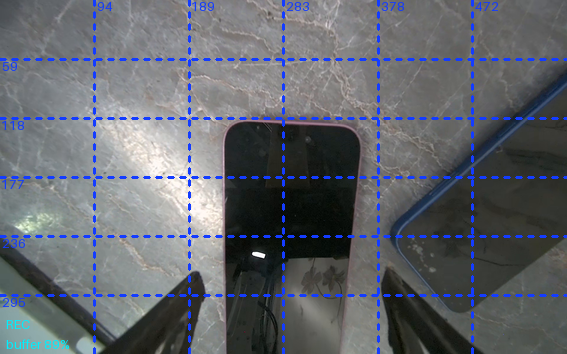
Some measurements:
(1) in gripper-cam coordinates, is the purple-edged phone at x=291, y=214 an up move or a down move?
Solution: up
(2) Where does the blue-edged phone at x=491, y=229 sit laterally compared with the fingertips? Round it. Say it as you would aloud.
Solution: right by twelve centimetres
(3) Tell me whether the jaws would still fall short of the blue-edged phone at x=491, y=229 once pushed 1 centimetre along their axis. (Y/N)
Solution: Y
